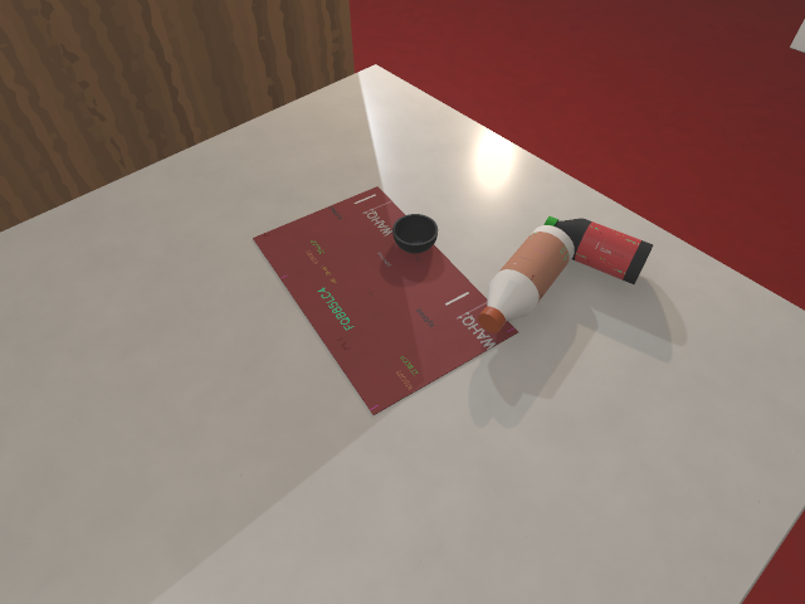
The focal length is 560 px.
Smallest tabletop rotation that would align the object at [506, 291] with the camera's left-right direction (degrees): 53°
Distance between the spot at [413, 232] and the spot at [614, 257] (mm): 270mm
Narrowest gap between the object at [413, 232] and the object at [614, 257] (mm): 140mm
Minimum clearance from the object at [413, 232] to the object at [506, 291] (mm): 105mm
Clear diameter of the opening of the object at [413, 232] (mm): 57mm
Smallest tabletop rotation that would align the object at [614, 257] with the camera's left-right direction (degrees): 33°
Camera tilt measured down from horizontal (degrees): 50°
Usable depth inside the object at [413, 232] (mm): 20mm
